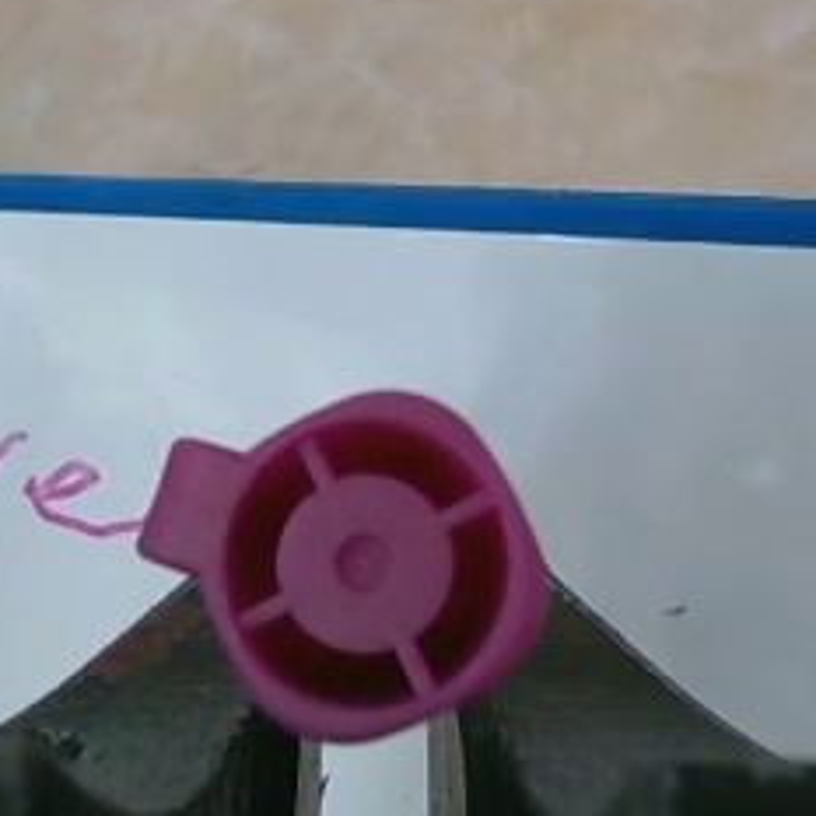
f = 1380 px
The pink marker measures 1.8 centimeters across.
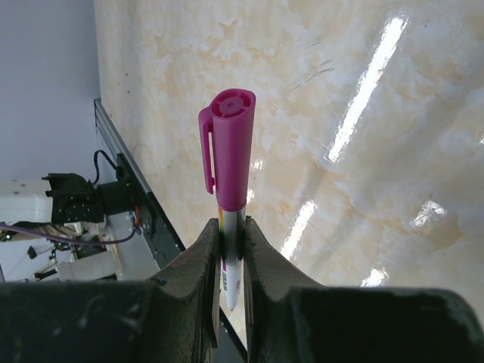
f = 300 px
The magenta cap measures 1.4 centimeters across.
